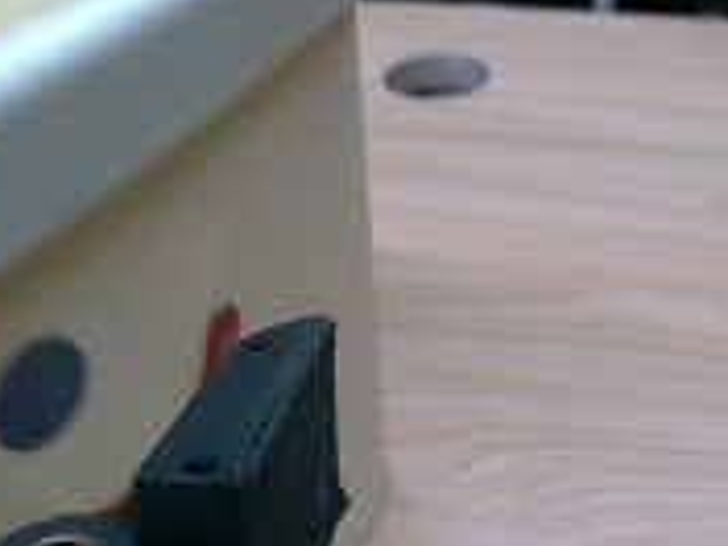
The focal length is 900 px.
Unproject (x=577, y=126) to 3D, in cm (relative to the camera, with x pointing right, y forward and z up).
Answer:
(9.0, 37.3, 6.2)

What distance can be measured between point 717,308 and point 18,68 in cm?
23.2

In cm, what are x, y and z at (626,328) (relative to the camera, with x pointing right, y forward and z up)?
(8.1, 26.8, -1.7)

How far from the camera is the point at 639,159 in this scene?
1.135ft

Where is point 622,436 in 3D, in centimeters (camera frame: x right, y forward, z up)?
(7.0, 23.4, -4.4)

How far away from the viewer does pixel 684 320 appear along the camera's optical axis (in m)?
0.27

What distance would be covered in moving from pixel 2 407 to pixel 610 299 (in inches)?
8.46

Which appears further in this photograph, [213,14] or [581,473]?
[581,473]

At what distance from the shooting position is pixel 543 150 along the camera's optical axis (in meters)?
0.36

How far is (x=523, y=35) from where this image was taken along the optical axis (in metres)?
0.45

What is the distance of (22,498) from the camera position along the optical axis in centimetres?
10.5

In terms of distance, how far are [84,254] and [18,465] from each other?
24mm

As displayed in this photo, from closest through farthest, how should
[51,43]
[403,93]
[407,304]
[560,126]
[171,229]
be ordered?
[51,43] → [171,229] → [407,304] → [560,126] → [403,93]

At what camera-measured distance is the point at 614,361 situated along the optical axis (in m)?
0.26

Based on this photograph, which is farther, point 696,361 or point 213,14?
point 696,361

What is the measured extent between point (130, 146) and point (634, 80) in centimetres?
34.0

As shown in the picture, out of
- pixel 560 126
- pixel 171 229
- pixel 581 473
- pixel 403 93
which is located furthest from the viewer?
pixel 403 93

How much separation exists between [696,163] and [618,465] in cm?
16.0

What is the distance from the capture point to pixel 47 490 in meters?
0.11

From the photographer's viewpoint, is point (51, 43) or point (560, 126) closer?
point (51, 43)

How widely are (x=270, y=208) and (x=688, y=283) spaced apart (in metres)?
0.17

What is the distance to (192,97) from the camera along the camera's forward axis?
114 millimetres

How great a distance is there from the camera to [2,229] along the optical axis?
9.1 centimetres
